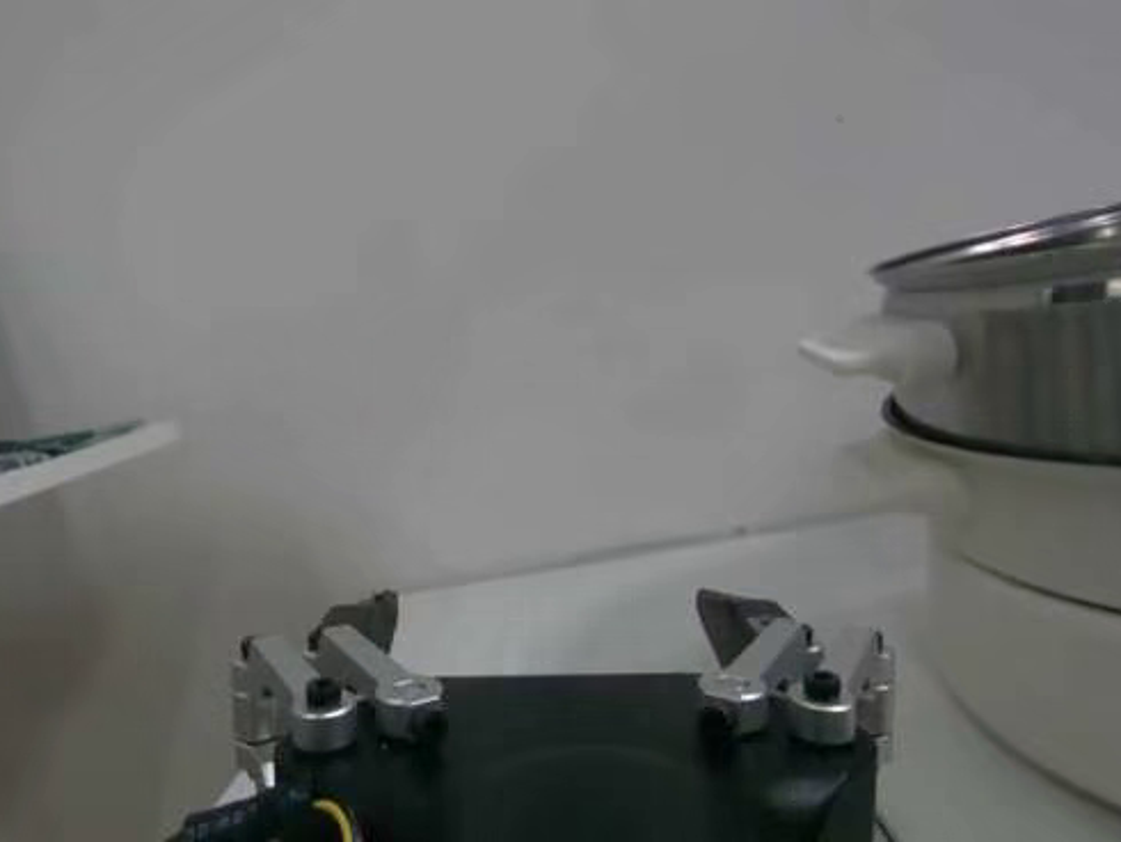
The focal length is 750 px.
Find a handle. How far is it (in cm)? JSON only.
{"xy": [897, 348], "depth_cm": 30.4}
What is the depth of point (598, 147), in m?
0.622
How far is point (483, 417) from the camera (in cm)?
68.0
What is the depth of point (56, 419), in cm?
74.4
